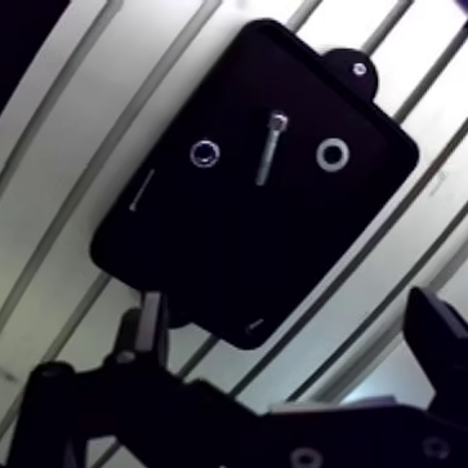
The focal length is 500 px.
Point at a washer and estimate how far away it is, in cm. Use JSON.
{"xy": [333, 155], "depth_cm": 32.4}
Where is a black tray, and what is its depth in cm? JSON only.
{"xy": [213, 258], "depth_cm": 34.8}
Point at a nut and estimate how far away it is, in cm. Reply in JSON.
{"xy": [205, 155], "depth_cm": 31.7}
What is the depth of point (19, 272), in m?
0.35
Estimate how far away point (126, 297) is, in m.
0.37
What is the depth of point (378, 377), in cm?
40.9
